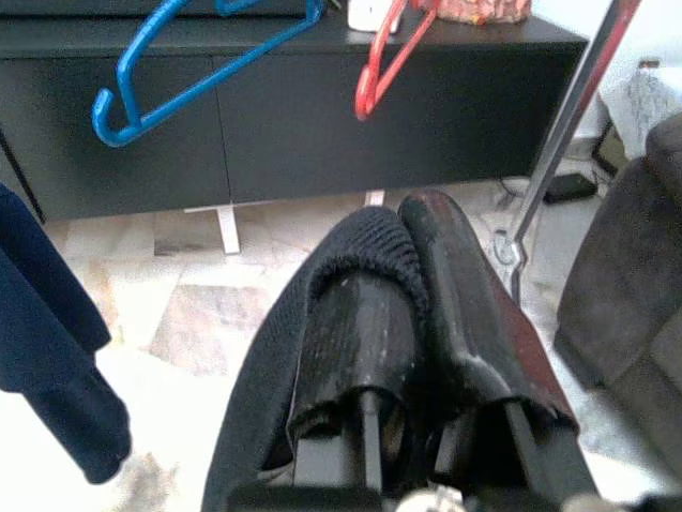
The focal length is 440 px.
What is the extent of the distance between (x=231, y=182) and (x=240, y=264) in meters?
0.24

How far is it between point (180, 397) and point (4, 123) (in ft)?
1.73

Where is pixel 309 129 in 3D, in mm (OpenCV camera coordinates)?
(-58, -239, 812)

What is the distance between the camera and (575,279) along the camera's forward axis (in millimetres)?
800

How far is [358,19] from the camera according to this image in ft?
2.52

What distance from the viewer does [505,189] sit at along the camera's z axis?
1.31 metres

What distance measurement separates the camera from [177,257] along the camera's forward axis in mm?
1019

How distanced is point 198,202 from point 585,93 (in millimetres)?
683

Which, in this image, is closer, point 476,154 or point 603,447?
point 603,447

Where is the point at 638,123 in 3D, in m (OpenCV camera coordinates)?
(0.897, -0.398, 1.294)

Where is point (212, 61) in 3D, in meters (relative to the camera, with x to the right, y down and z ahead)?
(-0.199, -0.301, 0.664)

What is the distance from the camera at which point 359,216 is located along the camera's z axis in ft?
0.24

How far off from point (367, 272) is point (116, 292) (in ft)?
3.28

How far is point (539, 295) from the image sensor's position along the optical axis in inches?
38.98

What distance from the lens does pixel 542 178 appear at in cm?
61.1

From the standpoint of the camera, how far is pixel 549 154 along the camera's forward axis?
59.8cm

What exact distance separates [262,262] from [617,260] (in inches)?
27.94

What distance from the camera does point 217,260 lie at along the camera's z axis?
101.8 centimetres

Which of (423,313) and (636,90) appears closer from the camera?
(423,313)

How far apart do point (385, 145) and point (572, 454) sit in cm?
84.7

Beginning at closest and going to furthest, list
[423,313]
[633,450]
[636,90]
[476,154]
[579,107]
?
[423,313]
[579,107]
[633,450]
[476,154]
[636,90]

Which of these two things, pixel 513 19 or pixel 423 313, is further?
pixel 513 19

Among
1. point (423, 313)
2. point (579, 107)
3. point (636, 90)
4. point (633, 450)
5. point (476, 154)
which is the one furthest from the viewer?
point (636, 90)
